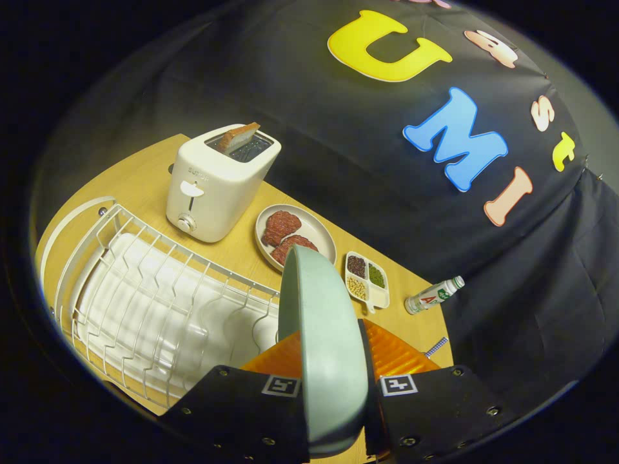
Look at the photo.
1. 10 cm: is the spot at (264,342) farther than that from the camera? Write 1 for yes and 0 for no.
1
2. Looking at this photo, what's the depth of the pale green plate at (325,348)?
About 7.1 cm.
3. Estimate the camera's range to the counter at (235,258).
37.6 cm, roughly.
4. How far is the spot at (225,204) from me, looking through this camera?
It's 29.4 cm away.
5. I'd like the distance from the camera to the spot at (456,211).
Somewhere near 64.3 cm.
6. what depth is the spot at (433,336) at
48.7 cm.
